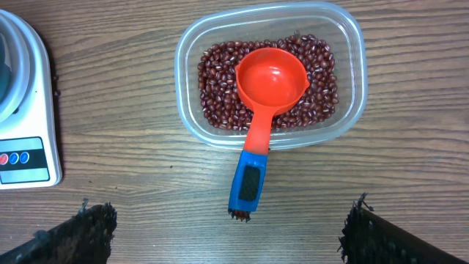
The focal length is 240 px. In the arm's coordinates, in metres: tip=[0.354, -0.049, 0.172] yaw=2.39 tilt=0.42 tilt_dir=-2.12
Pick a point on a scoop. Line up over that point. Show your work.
Scoop: pixel (272, 83)
Going straight down, the gripper lands at: (243, 174)
Error right in the image ≈ 0.025 m
Error up in the image ≈ 0.080 m
Image right, in the arm's axes = (cos(yaw), sin(yaw)) = (cos(2.39), sin(2.39)) = (-0.731, 0.683)
Image up, in the arm's axes = (-sin(yaw), cos(yaw)) = (-0.683, -0.731)
Move = error right × image right + error up × image up = 0.025 × (-0.731, 0.683) + 0.080 × (-0.683, -0.731) = (-0.073, -0.041) m
Target = tip + move = (0.354, -0.049) + (-0.073, -0.041) = (0.281, -0.090) m
Distance to move = √((-0.073)² + (-0.041)²) = 0.084 m
Lined up already (within 0.02 m)? 0.084 ≥ 0.02, so no
